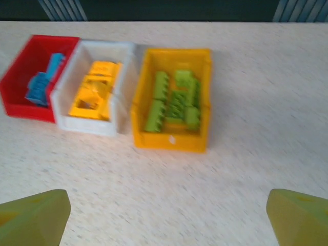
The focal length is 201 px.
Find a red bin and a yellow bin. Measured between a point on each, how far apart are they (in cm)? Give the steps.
Red bin: pixel (28, 110), depth ≈ 38.9 cm
Yellow bin: pixel (171, 141), depth ≈ 32.7 cm
Difference in the image plane ≈ 28.4 cm
Depth difference = 38.9 − 32.7 = 6.2 cm
Distance = √(difference in the image plane² + depth difference²) = √(28.4² + 6.2²) = 29.1 cm
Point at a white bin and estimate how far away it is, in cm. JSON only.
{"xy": [87, 125], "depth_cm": 35.8}
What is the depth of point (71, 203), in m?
0.338
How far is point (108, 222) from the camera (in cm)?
31.7
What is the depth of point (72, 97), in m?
0.392
